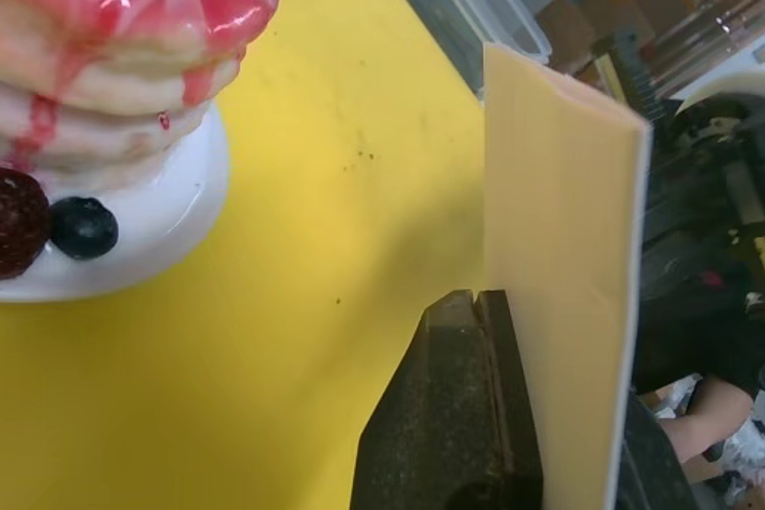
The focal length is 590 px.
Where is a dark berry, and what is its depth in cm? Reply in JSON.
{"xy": [83, 224], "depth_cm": 11.4}
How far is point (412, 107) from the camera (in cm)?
31.2
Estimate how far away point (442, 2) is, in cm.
44.3
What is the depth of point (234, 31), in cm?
11.4
